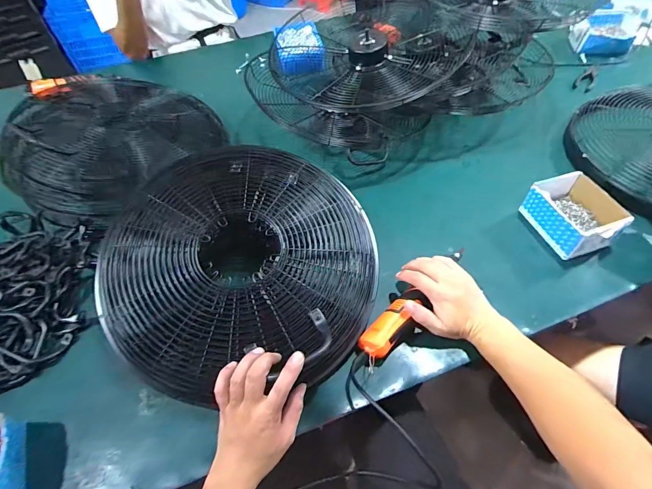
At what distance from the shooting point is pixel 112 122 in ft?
2.990

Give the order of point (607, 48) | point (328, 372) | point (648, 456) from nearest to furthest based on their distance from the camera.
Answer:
point (648, 456) < point (328, 372) < point (607, 48)

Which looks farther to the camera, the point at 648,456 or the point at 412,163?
the point at 412,163

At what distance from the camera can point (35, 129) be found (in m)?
0.767

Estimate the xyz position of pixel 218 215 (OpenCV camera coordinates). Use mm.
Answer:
(-174, -47, 576)

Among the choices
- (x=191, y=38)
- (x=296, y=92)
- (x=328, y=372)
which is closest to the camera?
(x=328, y=372)

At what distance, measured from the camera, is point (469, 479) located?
108.7cm

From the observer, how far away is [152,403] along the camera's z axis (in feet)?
1.728

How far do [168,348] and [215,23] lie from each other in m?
1.386

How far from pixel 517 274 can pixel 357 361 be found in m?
0.348

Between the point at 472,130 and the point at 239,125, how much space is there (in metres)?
0.614

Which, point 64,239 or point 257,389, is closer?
point 257,389

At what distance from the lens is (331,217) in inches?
23.43

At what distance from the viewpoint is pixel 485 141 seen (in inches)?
35.07

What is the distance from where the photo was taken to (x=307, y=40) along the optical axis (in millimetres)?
1161

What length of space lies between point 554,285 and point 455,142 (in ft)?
1.401

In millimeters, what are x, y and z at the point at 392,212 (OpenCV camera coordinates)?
(137, -67, 737)

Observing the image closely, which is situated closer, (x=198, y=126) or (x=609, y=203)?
(x=609, y=203)

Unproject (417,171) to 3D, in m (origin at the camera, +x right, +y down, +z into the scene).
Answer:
(0.213, -0.168, 0.823)

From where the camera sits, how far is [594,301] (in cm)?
59.9

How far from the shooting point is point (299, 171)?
628 millimetres

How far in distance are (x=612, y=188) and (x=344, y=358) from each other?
0.646m

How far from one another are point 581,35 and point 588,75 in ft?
0.657
